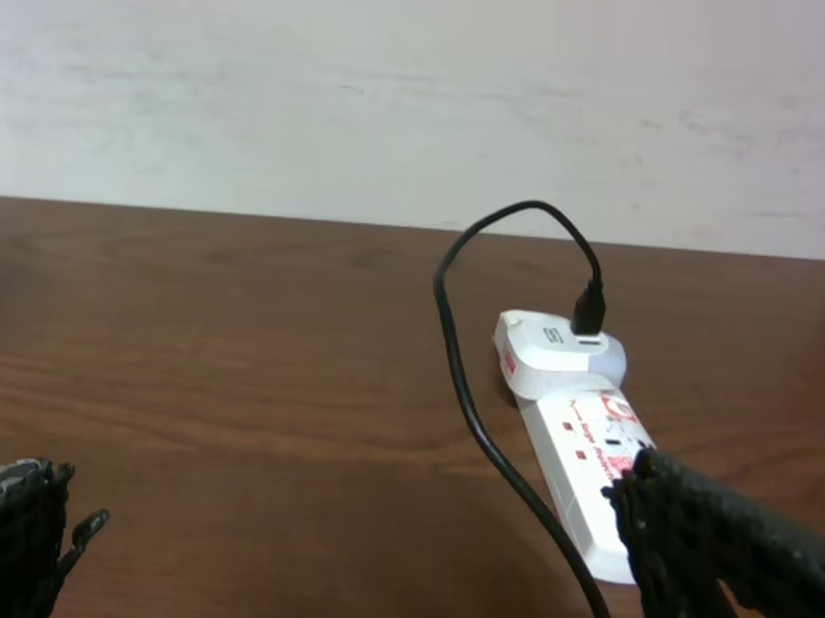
Only counting the approach direction, the white adapter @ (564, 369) is forward of the fingertip plane by 213 mm.
Relative to my fingers, the white adapter is on my right.
